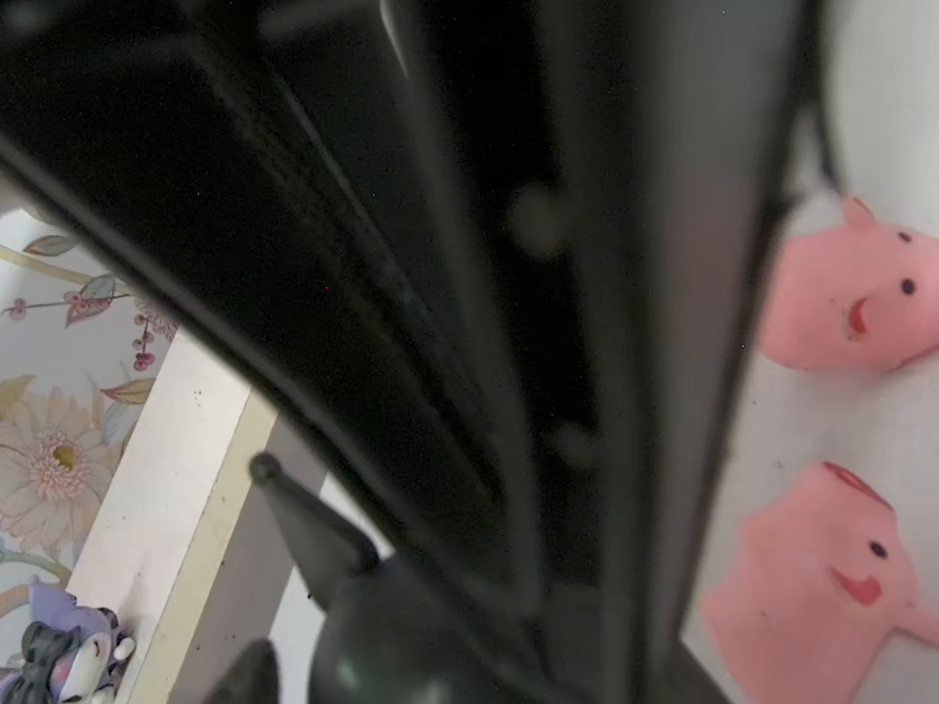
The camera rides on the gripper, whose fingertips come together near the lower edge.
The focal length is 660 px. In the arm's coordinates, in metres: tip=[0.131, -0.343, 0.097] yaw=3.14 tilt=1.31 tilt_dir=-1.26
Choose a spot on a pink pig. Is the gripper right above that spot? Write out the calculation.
Pink pig: pixel (816, 592)
Spot straight below the gripper: (460, 684)
Error right in the picture ≈ 0.029 m
Error up in the picture ≈ 0.017 m
Picture right, in the arm's axes = (cos(yaw), sin(yaw)) = (cos(3.14), sin(3.14)) = (-1.000, 0.002)
Picture up, in the arm's axes = (-sin(yaw), cos(yaw)) = (-0.002, -1.000)
Move = error right × picture right + error up × picture up = 0.029 × (-1.000, 0.002) + 0.017 × (-0.002, -1.000) = (-0.029, -0.017) m
Goal = tip + move = (0.131, -0.343) + (-0.029, -0.017) = (0.102, -0.360) m
Length of the move = √((-0.029)² + (-0.017)²) = 0.034 m
Lined up (within 0.02 m)? 0.034 ≥ 0.02, so no
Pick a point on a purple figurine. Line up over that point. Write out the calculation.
Purple figurine: pixel (74, 644)
Spot straight below the gripper: (460, 684)
Error right in the picture ≈ -0.232 m
Error up in the picture ≈ 0.052 m
Picture right, in the arm's axes = (cos(yaw), sin(yaw)) = (cos(3.14), sin(3.14)) = (-1.000, 0.002)
Picture up, in the arm's axes = (-sin(yaw), cos(yaw)) = (-0.002, -1.000)
Move = error right × picture right + error up × picture up = -0.232 × (-1.000, 0.002) + 0.052 × (-0.002, -1.000) = (0.232, -0.052) m
Goal = tip + move = (0.131, -0.343) + (0.232, -0.052) = (0.363, -0.395) m
Length of the move = √(0.232² + (-0.052)²) = 0.238 m
Lined up already (within 0.02 m)? 0.238 ≥ 0.02, so no
